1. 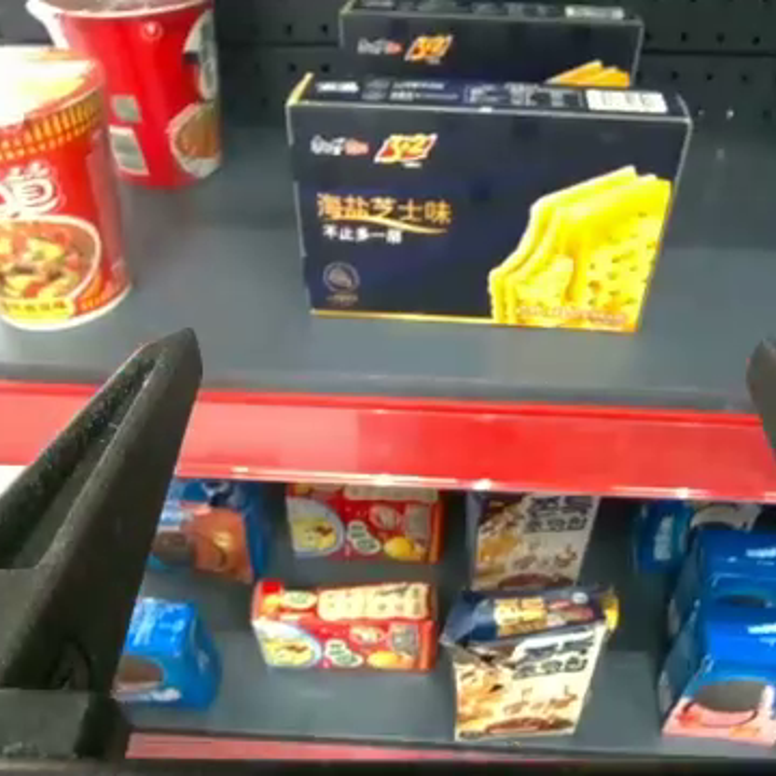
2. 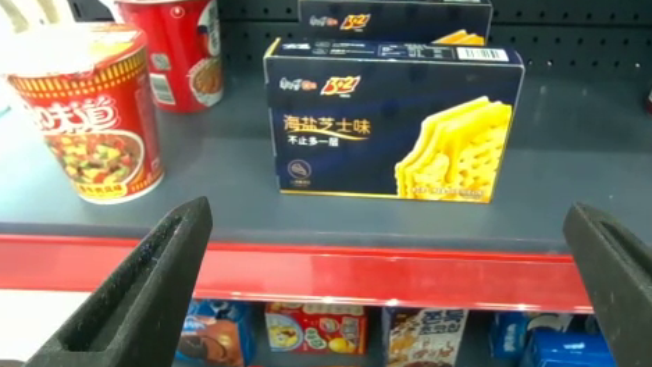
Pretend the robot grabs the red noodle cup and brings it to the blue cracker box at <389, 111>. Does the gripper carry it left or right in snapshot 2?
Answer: right
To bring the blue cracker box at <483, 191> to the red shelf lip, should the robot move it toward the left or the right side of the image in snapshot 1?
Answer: left
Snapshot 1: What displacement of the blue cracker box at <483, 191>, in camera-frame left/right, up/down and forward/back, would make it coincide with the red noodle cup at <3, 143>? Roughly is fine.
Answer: 17 cm to the left, 1 cm up and 2 cm back
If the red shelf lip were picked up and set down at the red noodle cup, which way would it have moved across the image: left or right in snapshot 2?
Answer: left
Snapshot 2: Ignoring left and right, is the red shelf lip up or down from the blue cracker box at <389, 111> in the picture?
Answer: down
